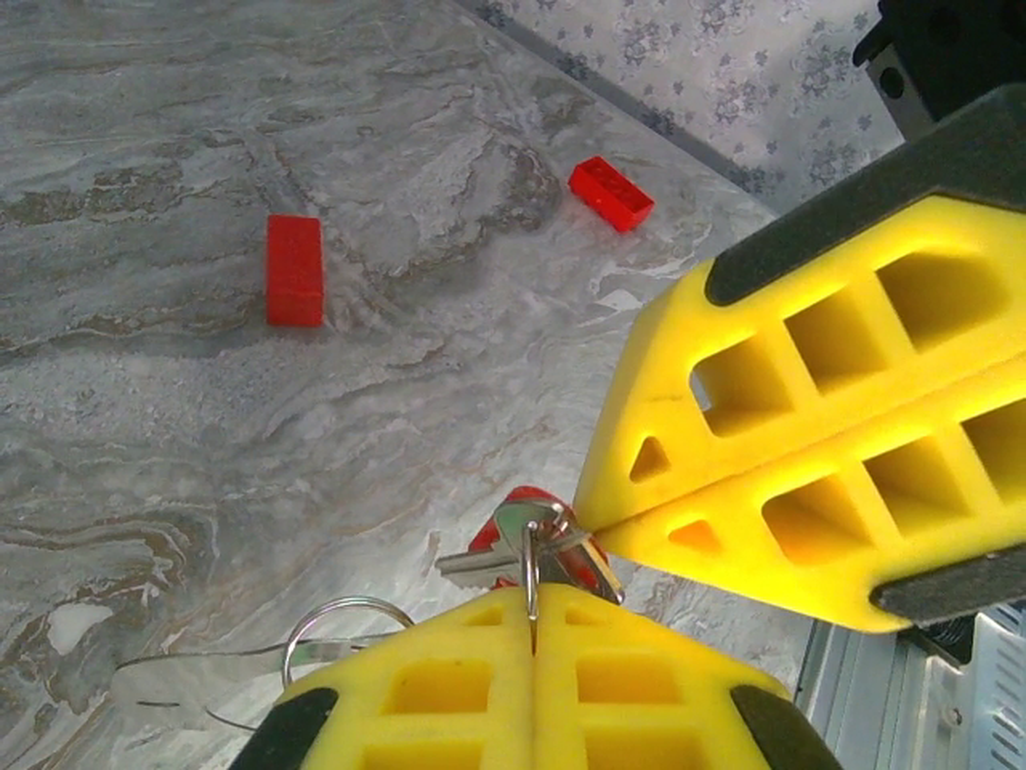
is the red block @ (600,185) thinner than 15 mm across
Reply YES or NO. NO.
What's the distance to the red block @ (600,185) from the camera position (millimeters)? 494
Along its longest axis, how long is the red block @ (600,185) (millimeters)? 67
